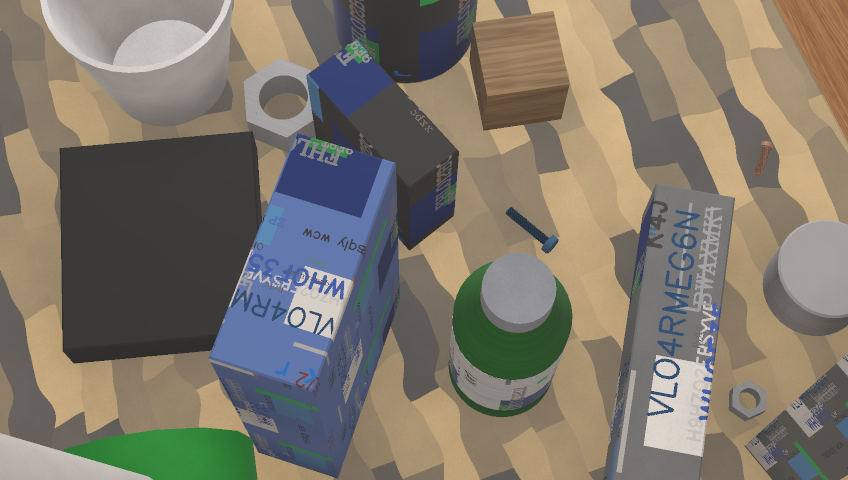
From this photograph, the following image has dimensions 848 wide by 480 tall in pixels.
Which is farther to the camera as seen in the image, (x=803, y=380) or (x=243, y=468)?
(x=803, y=380)

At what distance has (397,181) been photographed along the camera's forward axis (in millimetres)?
629

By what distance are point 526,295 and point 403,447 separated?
5.43 inches

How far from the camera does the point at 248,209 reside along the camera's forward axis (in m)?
0.680

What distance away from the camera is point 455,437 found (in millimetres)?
669

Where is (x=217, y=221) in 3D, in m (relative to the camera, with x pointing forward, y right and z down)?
(0.678, -0.100, -0.009)

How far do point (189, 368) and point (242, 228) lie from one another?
0.238ft

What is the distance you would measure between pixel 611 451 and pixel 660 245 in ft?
0.322

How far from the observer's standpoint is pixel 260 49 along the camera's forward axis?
0.737 metres

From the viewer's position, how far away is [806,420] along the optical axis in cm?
58.1

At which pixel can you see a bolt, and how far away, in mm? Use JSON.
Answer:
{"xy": [533, 230], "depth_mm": 697}

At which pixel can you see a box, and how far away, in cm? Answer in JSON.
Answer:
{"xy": [388, 133], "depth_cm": 63.1}

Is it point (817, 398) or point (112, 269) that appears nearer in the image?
point (817, 398)

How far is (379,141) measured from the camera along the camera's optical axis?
629mm

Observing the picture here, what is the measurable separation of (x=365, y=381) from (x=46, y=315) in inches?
6.47

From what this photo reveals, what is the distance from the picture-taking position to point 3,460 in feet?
1.291

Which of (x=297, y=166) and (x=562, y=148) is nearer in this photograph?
(x=297, y=166)

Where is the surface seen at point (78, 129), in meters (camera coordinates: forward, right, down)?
(0.721, -0.177, -0.057)

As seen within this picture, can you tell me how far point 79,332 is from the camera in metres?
0.659
